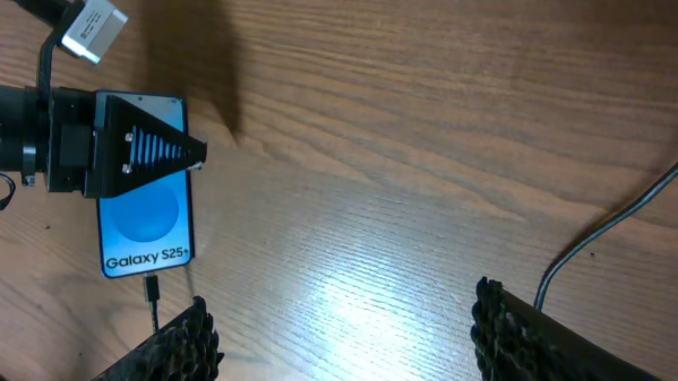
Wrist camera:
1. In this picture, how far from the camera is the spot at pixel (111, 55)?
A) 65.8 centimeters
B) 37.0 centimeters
B
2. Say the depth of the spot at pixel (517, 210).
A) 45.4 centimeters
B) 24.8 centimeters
B
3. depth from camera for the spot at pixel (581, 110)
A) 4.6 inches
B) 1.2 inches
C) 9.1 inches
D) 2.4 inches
C
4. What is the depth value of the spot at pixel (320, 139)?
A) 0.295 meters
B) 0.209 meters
A
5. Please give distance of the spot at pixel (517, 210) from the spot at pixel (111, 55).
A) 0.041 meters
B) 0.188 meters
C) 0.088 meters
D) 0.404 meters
D
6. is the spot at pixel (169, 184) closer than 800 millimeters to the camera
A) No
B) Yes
B
